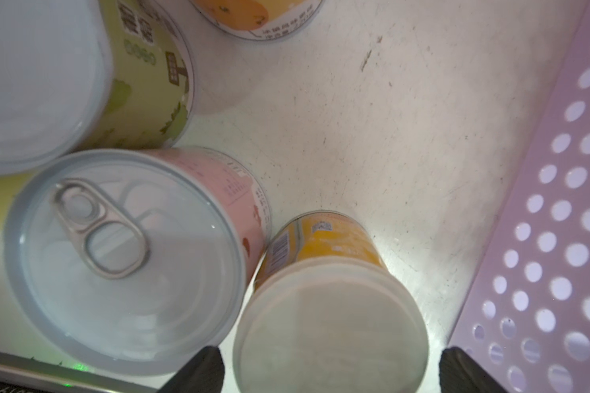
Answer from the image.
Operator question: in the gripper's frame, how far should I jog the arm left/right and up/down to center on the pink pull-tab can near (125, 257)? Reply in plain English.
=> To line the gripper up with the pink pull-tab can near (125, 257) in its own frame, it should move 6.6 centimeters left and 3.6 centimeters up.
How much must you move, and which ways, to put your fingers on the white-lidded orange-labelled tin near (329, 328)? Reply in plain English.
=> To get to the white-lidded orange-labelled tin near (329, 328): 0.0 centimeters right, 1.8 centimeters up and 0.2 centimeters back.
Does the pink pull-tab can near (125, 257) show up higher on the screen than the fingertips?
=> Yes.
